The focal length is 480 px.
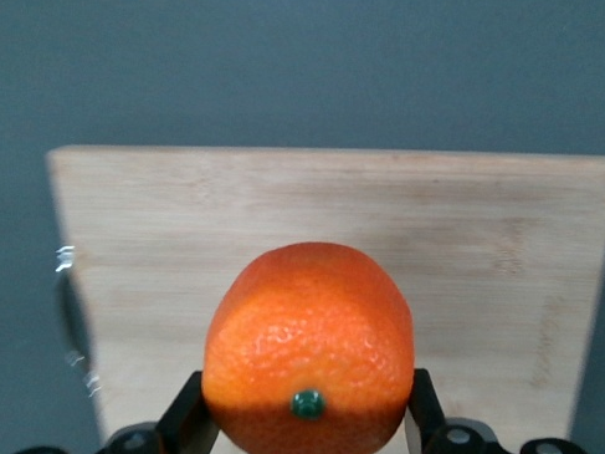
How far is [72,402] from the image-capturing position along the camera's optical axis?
0.37 metres

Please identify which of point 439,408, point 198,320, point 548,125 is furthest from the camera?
point 198,320

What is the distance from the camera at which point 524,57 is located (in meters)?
0.26

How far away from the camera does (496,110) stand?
266 millimetres

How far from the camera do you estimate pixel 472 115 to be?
26.9 centimetres

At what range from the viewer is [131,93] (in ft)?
0.95

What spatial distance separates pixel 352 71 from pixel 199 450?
0.21 m

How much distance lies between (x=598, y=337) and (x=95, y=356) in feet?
1.12

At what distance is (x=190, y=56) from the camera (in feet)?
0.91

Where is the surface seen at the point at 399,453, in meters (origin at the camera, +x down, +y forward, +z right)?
(0.162, 0.338, 0.069)

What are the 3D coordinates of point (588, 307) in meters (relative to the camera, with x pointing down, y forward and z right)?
(0.050, 0.284, 0.177)

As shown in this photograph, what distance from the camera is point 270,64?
274 millimetres

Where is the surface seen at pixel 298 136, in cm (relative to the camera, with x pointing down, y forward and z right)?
(-5.3, 28.5, -0.2)

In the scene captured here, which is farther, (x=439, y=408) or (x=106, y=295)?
(x=106, y=295)

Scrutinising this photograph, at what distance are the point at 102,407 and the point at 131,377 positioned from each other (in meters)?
0.04

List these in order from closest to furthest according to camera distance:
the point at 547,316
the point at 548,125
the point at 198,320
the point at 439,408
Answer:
the point at 439,408, the point at 548,125, the point at 547,316, the point at 198,320

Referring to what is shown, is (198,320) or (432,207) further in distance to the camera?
(198,320)

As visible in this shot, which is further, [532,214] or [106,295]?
[106,295]

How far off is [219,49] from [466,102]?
0.14 meters

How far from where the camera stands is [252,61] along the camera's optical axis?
275 millimetres

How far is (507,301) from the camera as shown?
0.29m

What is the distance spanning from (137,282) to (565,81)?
0.28 m

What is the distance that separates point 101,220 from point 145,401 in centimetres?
13.5
